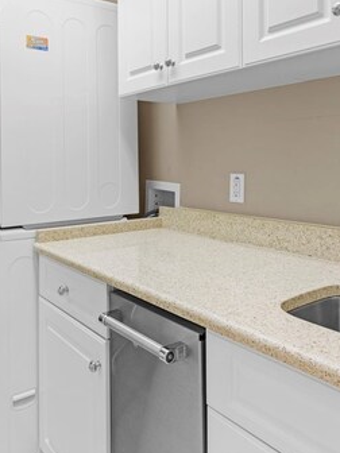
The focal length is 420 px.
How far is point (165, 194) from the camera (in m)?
2.173
